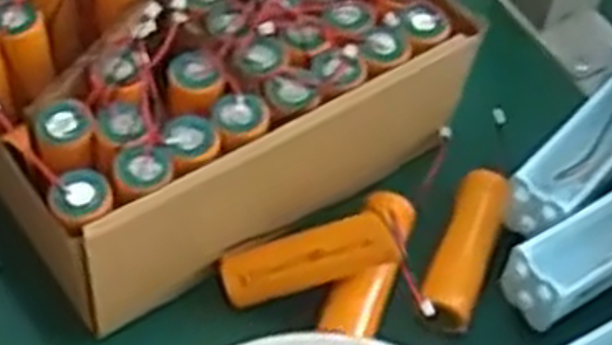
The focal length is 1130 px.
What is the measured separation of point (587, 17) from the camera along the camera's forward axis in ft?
1.828

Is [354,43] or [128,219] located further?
[354,43]

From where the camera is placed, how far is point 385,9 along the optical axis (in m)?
0.466

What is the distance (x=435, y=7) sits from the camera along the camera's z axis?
469mm

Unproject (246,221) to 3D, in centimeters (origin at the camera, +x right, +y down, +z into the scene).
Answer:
(-2.4, 1.9, 44.9)

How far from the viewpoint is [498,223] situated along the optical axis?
1.555ft

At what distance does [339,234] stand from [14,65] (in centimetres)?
14.7

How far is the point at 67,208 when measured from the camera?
40.2cm

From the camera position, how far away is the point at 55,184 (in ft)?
1.328

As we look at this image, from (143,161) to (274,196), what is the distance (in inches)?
2.31

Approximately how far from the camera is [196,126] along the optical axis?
42.5 cm

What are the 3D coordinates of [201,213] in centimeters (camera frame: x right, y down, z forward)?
(-3.9, 1.5, 42.7)

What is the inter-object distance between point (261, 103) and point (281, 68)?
0.021 metres

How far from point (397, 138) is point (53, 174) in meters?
0.149

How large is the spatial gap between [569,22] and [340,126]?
17.0 cm

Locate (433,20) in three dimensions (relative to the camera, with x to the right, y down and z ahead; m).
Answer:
(0.052, -0.062, 0.462)

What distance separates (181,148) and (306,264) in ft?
0.220

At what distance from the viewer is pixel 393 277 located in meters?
0.464

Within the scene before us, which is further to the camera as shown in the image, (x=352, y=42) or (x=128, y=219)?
(x=352, y=42)

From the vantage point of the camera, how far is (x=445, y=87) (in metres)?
0.477
